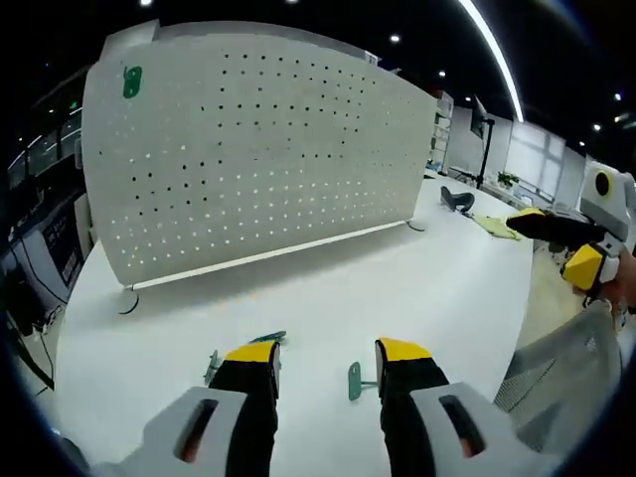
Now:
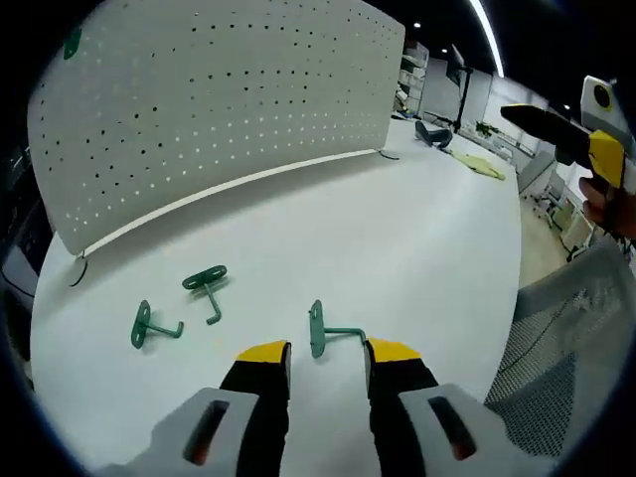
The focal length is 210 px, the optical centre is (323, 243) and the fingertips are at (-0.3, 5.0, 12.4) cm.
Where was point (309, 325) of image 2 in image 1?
[348, 378]
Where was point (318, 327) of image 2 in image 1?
[356, 380]
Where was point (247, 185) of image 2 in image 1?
[289, 257]
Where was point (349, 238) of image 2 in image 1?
[379, 312]
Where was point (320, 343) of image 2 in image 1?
[356, 391]
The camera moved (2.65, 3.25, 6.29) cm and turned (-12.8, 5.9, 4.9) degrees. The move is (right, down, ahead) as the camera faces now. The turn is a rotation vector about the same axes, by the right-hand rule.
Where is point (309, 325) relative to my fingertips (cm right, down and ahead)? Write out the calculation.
Match in image 1: (348, 378)
Lens distortion: too large to triangulate
Depth ≈ 15.7 cm
Right of the camera ≈ -1.1 cm
Down from the camera ≈ 6.4 cm
Offset = (right, down, depth) - fingertips = (-1.1, 6.4, 15.7) - (-0.3, 5.0, 12.4) = (-0.8, 1.4, 3.3) cm
Would the fingertips close on that exact spot? no
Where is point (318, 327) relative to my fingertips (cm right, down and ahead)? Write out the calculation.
Match in image 1: (356, 380)
Lens distortion: too large to triangulate
Depth ≈ 14.2 cm
Right of the camera ≈ -0.4 cm
Down from the camera ≈ 6.0 cm
Offset = (right, down, depth) - fingertips = (-0.4, 6.0, 14.2) - (-0.3, 5.0, 12.4) = (-0.1, 1.0, 1.8) cm
Would the fingertips close on that exact spot? no
